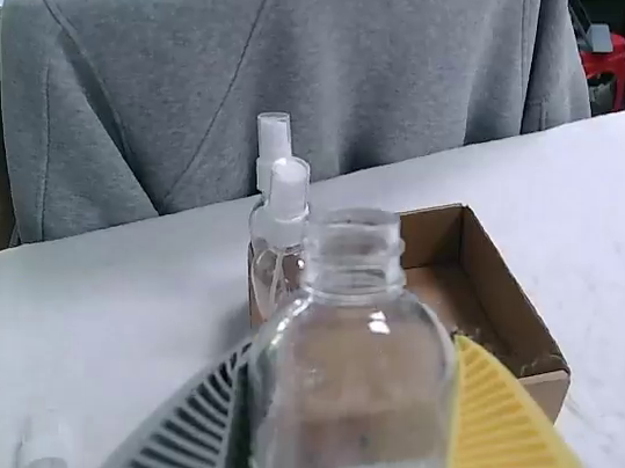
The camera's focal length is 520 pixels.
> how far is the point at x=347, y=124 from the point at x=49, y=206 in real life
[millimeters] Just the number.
278
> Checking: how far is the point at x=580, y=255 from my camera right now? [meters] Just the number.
0.407
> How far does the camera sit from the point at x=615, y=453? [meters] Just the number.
0.276
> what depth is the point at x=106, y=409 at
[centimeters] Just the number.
33.6
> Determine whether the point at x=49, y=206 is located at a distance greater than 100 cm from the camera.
no
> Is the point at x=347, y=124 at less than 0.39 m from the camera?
no
